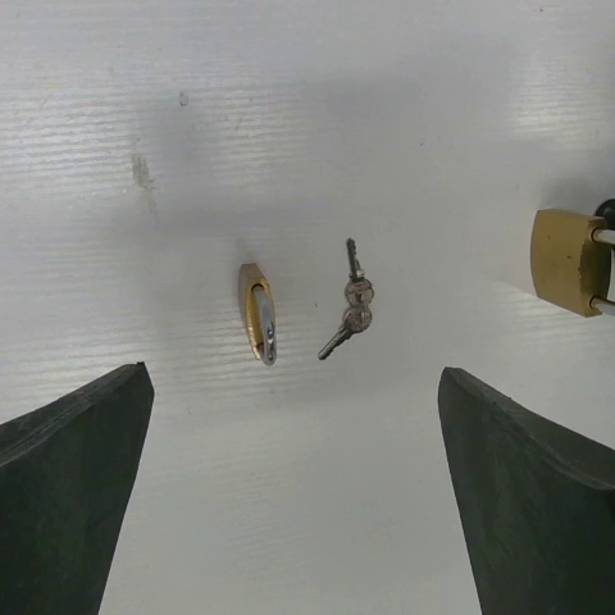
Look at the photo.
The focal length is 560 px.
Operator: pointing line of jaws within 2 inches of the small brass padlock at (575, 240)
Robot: no
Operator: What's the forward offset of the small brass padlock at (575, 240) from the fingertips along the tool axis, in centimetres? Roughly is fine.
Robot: The small brass padlock at (575, 240) is 11 centimetres ahead.
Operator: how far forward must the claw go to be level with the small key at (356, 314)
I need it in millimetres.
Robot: Roughly 94 millimetres.
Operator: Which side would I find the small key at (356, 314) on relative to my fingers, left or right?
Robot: Easy: right.
